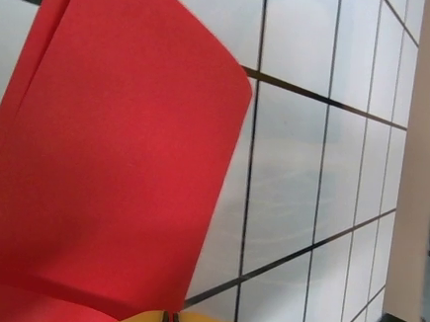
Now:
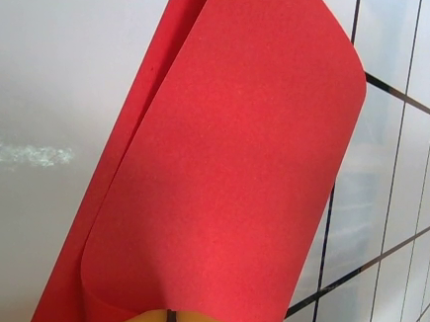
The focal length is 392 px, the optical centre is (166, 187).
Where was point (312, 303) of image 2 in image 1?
[234, 287]
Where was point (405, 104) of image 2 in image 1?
[331, 107]
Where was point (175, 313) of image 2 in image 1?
on the gripper
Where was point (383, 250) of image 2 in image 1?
[314, 240]
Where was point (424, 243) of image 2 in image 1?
[366, 234]
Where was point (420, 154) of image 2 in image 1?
[352, 151]
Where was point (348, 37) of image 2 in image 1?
[256, 48]
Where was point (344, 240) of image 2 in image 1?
[267, 230]
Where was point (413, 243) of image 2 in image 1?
[352, 234]
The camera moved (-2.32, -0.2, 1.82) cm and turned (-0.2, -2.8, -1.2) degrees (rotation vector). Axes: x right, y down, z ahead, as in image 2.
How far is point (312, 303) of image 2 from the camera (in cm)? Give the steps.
Same point in image 1: (234, 287)
Lens distortion: small
With the camera's turn undone = (234, 287) rotated by (0.2, 2.8, 1.2) degrees = (252, 288)
Disparity in x = 252 - 312 = -60 px
Pixels from centre = 252 - 166 = 86 px
Depth = (focal length * move right - pixels from centre * move ahead) / disparity = (392 * (-2.32) - 86 * 1.82) / (-60) = (-909.44 - 156.52) / (-60) = -1065.96 / (-60) = 17.8 cm
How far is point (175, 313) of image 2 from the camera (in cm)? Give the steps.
Same point in image 1: it moves with the camera, so can't triangulate
Depth: about 8.7 cm
